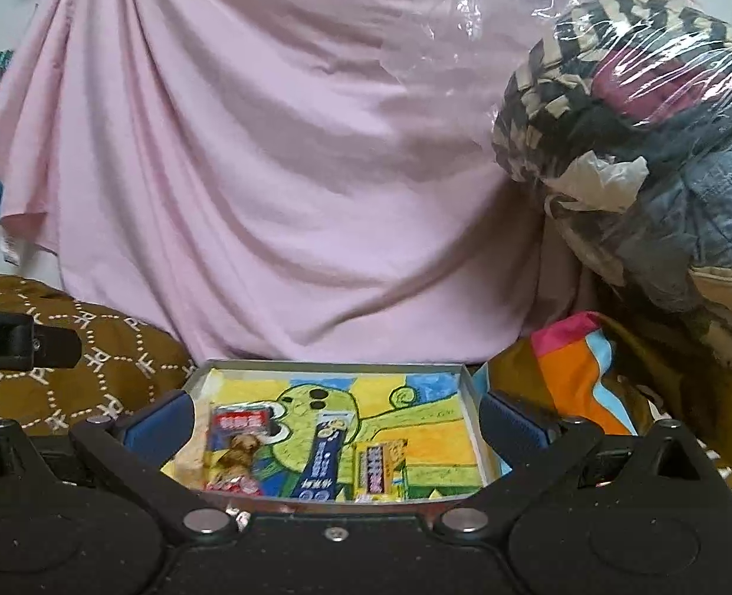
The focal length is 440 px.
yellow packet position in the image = (379, 470)
